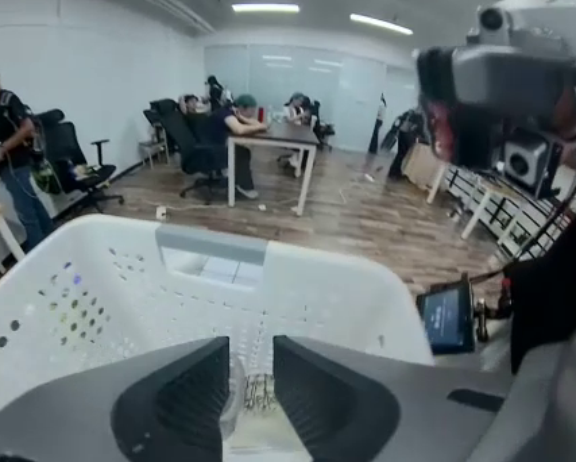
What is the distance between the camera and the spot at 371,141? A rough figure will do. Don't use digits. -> Five hundred three centimetres
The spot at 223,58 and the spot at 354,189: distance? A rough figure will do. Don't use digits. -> Four hundred forty-three centimetres
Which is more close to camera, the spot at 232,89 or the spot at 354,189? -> The spot at 354,189
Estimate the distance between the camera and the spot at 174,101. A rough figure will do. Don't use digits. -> One hundred ninety centimetres
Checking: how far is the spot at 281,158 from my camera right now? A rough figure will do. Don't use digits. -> Three hundred forty-eight centimetres
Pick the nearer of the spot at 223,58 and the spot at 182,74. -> The spot at 182,74
